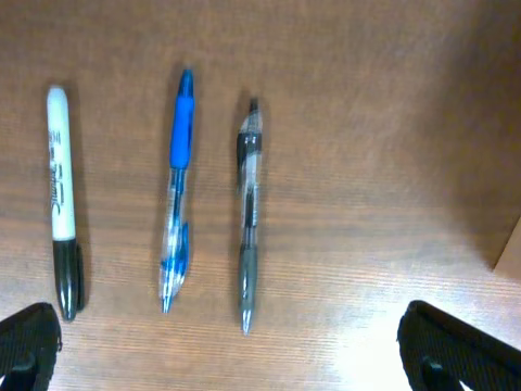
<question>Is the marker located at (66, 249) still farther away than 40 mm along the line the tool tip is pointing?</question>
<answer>yes</answer>
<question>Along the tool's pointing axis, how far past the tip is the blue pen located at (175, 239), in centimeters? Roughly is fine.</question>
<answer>11 cm</answer>
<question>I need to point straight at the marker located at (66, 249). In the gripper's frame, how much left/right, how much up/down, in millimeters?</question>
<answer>97 mm to the left, then 45 mm down</answer>
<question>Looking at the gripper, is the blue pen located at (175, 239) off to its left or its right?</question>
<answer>left</answer>
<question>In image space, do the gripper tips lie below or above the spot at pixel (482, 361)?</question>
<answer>above</answer>
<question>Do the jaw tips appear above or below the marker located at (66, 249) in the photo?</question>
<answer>below</answer>
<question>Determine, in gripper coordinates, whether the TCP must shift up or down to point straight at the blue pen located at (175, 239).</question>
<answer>down</answer>
